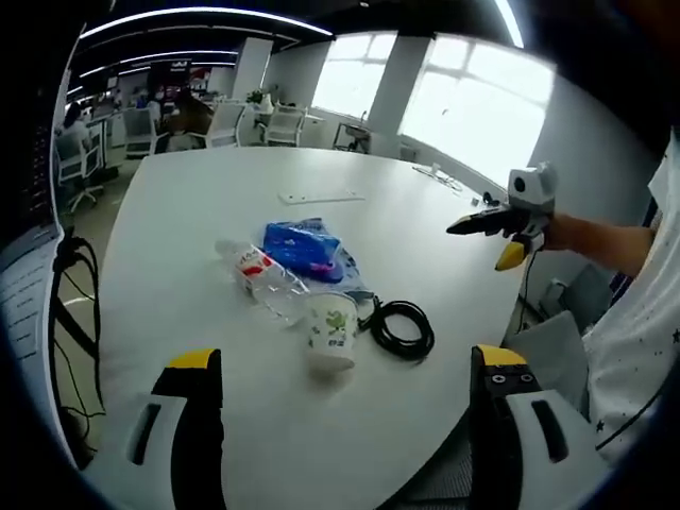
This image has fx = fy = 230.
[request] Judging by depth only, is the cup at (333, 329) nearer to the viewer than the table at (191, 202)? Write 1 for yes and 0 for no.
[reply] 1
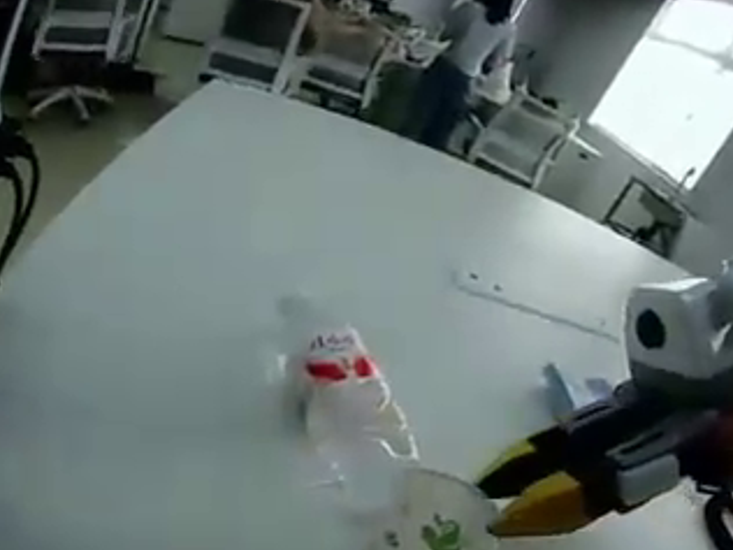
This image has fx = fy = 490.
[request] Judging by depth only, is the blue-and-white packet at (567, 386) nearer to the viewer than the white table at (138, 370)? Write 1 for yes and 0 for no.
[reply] 0
